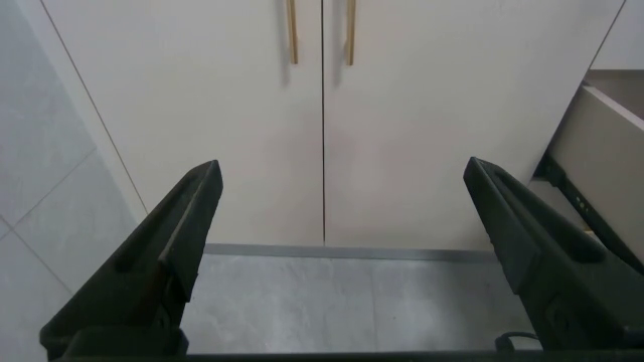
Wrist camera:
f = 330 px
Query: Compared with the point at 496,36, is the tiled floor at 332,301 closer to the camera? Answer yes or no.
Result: No.
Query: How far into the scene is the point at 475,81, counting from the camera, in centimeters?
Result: 50.8
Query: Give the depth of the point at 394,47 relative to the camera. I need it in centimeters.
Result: 48.0
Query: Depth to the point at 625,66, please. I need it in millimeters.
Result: 483
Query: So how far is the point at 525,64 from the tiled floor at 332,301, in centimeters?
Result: 63.7
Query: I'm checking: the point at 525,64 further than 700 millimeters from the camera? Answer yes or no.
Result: No.
